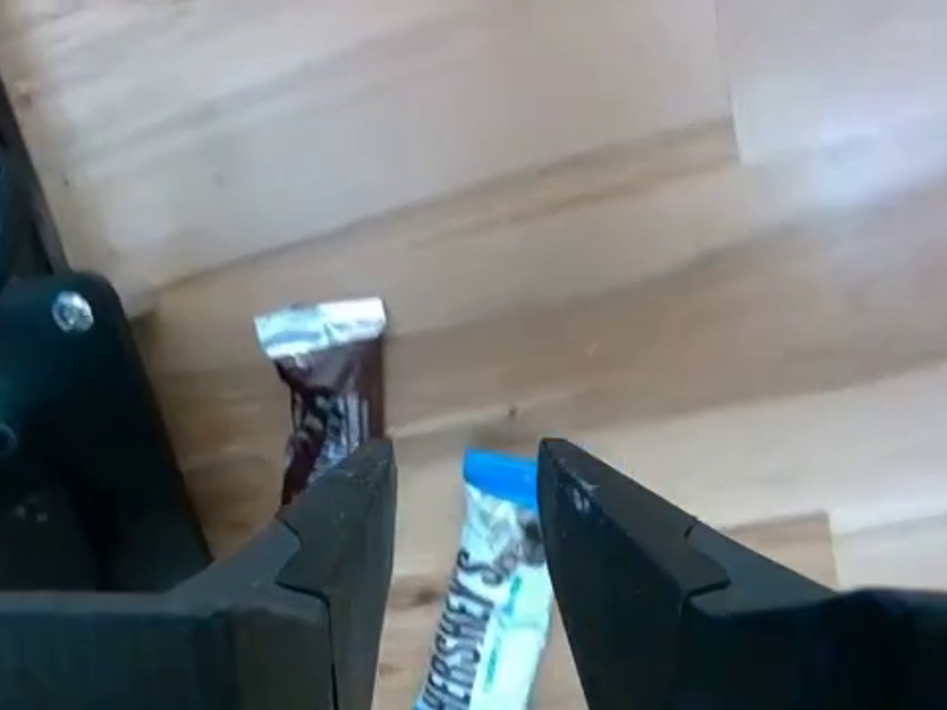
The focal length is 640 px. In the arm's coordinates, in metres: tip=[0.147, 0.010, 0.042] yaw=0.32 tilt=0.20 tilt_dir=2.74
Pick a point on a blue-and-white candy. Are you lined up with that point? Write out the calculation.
Blue-and-white candy: pixel (484, 572)
Where the gripper would land: (488, 386)
Offset right in the picture ≈ 0.000 m
Offset up in the picture ≈ -0.046 m
Picture right, in the arm's axes = (cos(yaw), sin(yaw)) = (cos(0.32), sin(0.32)) = (0.949, 0.315)
Picture up, in the arm's axes = (-sin(yaw), cos(yaw)) = (-0.315, 0.949)
Move = offset right · picture right + offset up · picture up = 0.000 · (0.949, 0.315) + (-0.046) · (-0.315, 0.949) = (0.014, -0.044) m
New position = tip + move = (0.147, 0.010) + (0.014, -0.044) = (0.161, -0.034) m
Length of the move = √(0.014² + (-0.044)²) = 0.046 m
Lined up (within 0.02 m)? 0.046 ≥ 0.02, so no
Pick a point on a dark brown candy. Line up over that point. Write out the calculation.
Dark brown candy: pixel (322, 391)
Where the gripper would land: (488, 386)
Offset right in the picture ≈ -0.041 m
Offset up in the picture ≈ 0.000 m
Picture right, in the arm's axes = (cos(yaw), sin(yaw)) = (cos(0.32), sin(0.32)) = (0.949, 0.315)
Picture up, in the arm's axes = (-sin(yaw), cos(yaw)) = (-0.315, 0.949)
Move = offset right · picture right + offset up · picture up = -0.041 · (0.949, 0.315) + 0.000 · (-0.315, 0.949) = (-0.039, -0.013) m
New position = tip + move = (0.147, 0.010) + (-0.039, -0.013) = (0.108, -0.003) m
Length of the move = √((-0.039)² + (-0.013)²) = 0.041 m
Lined up before moving (within 0.02 m)? 0.041 ≥ 0.02, so no
